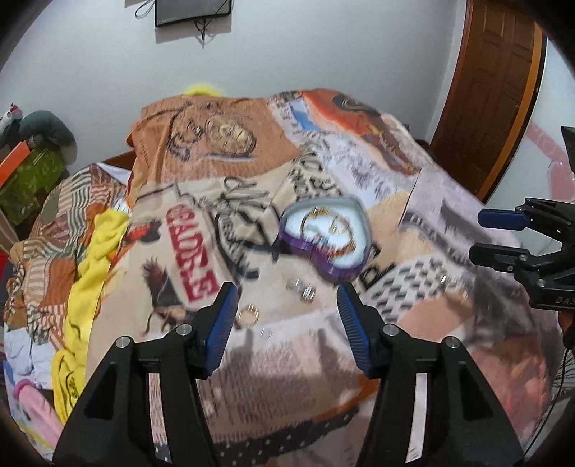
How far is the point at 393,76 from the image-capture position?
124.7 centimetres

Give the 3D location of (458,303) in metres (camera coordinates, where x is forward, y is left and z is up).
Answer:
(0.162, -0.169, -0.071)

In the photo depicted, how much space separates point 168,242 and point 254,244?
0.10 m

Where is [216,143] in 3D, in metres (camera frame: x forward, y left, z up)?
(0.440, 0.156, 0.194)

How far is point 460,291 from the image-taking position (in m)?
0.17

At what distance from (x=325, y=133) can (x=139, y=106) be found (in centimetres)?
116.2

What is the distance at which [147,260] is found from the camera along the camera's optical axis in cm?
20.2

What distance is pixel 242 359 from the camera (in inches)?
6.51

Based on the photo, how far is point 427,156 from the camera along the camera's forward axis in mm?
513

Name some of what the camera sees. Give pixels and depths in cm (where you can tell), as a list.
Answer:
- busy printed blanket (323, 359): 17.0 cm
- heart-shaped box (325, 237): 23.0 cm
- gold ring (248, 313)

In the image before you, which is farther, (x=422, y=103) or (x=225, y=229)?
(x=422, y=103)

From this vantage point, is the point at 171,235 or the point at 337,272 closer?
the point at 337,272

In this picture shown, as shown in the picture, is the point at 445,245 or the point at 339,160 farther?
the point at 339,160

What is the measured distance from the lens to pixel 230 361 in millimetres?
162

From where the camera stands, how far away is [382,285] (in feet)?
0.64

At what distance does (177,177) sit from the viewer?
38.5 cm

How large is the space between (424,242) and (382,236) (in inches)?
2.05

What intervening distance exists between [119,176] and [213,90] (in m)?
0.77
